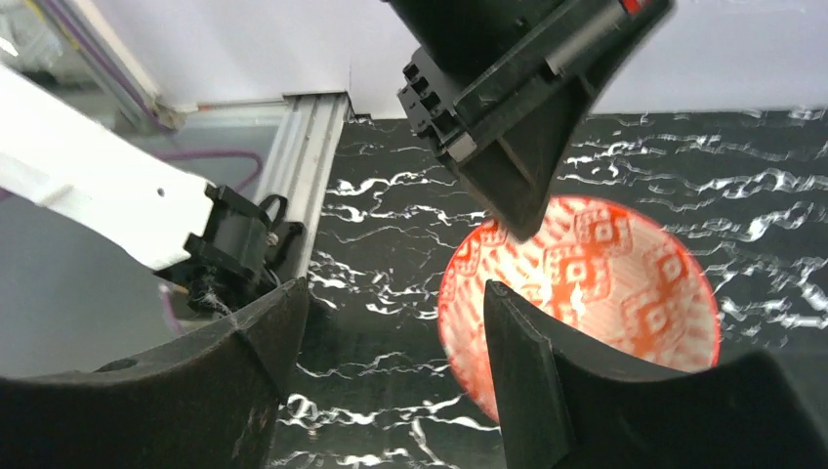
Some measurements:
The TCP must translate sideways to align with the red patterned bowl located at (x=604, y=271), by 10.7 centimetres right.
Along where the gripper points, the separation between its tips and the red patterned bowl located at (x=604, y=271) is 4.3 centimetres.
